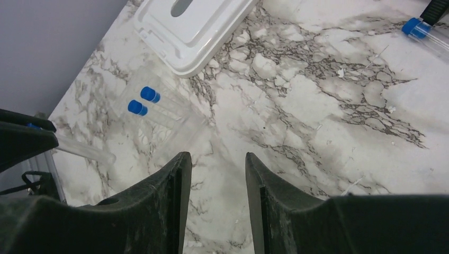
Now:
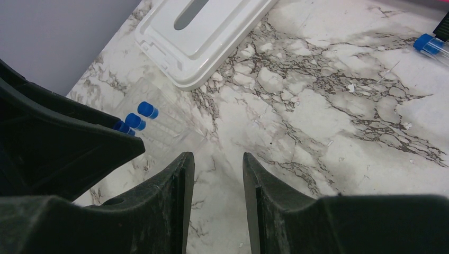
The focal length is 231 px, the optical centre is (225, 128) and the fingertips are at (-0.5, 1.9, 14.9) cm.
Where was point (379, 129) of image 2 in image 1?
[365, 113]
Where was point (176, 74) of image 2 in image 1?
[174, 62]
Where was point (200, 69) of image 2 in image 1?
[197, 56]
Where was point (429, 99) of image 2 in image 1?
[413, 83]
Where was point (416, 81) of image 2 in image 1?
[402, 65]
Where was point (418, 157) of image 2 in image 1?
[399, 139]
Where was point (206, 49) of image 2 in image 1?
[202, 36]
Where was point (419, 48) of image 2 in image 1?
[407, 33]
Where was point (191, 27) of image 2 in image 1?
[188, 14]
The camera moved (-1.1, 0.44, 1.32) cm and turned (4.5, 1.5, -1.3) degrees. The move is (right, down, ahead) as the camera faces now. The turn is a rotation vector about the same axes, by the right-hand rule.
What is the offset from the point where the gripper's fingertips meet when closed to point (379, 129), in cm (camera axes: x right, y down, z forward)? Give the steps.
Same point in image 1: (365, 113)
Lens distortion: small
With the camera's turn undone = (365, 113) rotated by (-4.5, -1.5, 1.3) degrees = (357, 134)
Shift in x = 357 - 379 = -22 px
Pixels from centre = 357 - 225 = 132 px
Depth = (focal length * move right - pixels from centre * move ahead) / shift = (231 * (-1.1) - 132 * 1.32) / (-22) = (-254.1 - 174.24) / (-22) = -428.34 / (-22) = 19.5 cm
Right of the camera ~ 13.2 cm
Down from the camera ~ 0.1 cm
From the fingertips = (right, down, depth) - fingertips = (13.2, 0.1, 19.5) - (-0.5, 1.9, 14.9) = (13.7, -1.8, 4.6) cm
Between the fingers? no
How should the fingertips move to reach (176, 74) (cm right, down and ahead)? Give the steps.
Same point in image 1: (174, 62)
Lens distortion: small
With the camera's turn undone = (174, 62) rotated by (-4.5, -1.5, 1.3) degrees = (170, 80)
Shift in x = 170 - 176 = -6 px, too small to triangulate
Depth by eye ~ 31.4 cm
Right of the camera = (x - centre x) * depth / focal length = (176 - 225) * 31.4 / 231 = -6.7 cm
Down from the camera = (y - centre y) * depth / focal length = (74 - 128) * 31.4 / 231 = -7.3 cm
From the fingertips = (right, down, depth) - fingertips = (-6.7, -7.3, 31.4) - (-0.5, 1.9, 14.9) = (-6.2, -9.2, 16.5) cm
Between the fingers? no
